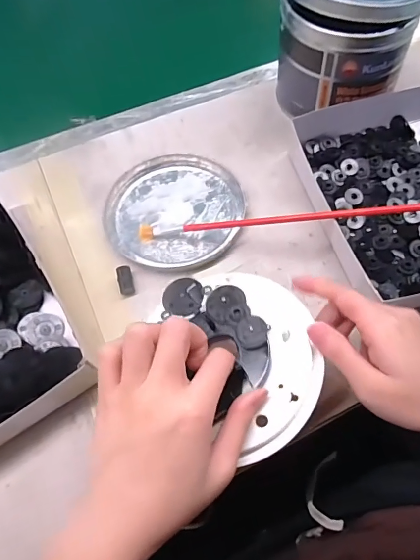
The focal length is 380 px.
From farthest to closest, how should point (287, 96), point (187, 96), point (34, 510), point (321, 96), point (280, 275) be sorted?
point (187, 96) → point (287, 96) → point (321, 96) → point (280, 275) → point (34, 510)

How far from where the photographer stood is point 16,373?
29.9 cm

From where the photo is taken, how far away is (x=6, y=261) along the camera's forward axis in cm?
34.1

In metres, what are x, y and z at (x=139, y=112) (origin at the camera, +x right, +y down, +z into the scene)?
(-0.073, -0.186, 0.450)

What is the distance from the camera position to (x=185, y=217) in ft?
1.214

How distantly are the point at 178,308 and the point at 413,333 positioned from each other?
0.492 ft

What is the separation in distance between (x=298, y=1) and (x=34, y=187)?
29.7 centimetres

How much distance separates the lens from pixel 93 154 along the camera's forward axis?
424 mm

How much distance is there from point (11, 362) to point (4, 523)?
108 millimetres

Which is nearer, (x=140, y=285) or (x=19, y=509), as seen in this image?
(x=19, y=509)

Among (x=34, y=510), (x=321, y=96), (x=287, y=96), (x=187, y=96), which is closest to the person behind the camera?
(x=34, y=510)

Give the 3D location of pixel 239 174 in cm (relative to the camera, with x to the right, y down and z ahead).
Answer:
(3.4, -10.7, 39.1)

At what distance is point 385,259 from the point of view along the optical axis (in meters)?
0.321

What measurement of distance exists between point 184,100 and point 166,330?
339mm

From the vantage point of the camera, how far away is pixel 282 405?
0.222m

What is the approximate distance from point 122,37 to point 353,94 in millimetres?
999

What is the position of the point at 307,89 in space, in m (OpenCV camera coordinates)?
(0.101, -0.189, 0.378)

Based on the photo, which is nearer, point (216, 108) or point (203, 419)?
point (203, 419)

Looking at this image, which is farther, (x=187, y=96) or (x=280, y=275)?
(x=187, y=96)

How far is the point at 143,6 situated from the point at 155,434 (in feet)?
4.177

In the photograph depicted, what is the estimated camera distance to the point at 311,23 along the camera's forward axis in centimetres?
33.3

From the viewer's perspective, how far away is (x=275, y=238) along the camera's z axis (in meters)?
0.350

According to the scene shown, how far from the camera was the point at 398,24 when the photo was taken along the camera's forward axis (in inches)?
12.34
